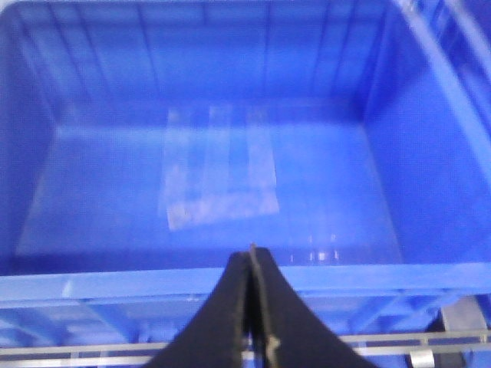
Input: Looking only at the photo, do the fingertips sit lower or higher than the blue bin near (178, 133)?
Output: lower
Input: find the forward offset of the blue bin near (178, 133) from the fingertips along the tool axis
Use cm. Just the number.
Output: 34.9
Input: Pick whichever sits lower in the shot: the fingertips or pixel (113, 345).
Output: pixel (113, 345)
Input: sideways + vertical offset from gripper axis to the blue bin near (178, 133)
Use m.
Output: 0.081 to the left, 0.042 down
